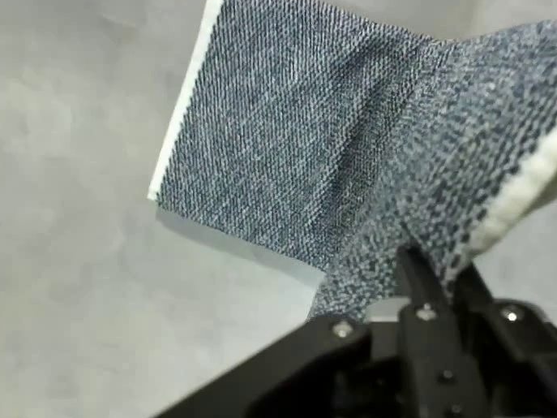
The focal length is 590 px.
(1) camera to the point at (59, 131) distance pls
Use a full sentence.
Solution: The camera's distance to the point at (59, 131) comes out to 47.5 cm.
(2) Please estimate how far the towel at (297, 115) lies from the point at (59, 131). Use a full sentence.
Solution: The distance separating the towel at (297, 115) and the point at (59, 131) is roughly 19.5 cm.
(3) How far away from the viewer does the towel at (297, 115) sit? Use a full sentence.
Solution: From the lens, the towel at (297, 115) is about 39.8 cm away.
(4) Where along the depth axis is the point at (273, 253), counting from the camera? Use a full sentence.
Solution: Looking through the camera, the point at (273, 253) is about 45.6 cm away.
